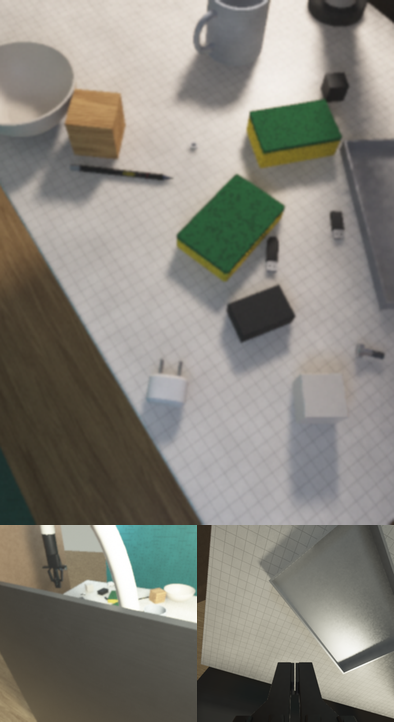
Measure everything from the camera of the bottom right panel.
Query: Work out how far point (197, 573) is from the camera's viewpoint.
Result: The depth is 39.2 cm.
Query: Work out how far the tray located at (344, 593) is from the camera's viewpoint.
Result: The depth is 17.8 cm.
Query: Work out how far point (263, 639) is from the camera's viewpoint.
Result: The depth is 22.3 cm.
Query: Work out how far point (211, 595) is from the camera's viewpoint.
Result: The depth is 18.5 cm.
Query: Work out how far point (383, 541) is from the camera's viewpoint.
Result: The depth is 13.5 cm.
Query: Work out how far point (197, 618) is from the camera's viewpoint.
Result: The depth is 103.9 cm.
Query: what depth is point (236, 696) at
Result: 30.2 cm from the camera.
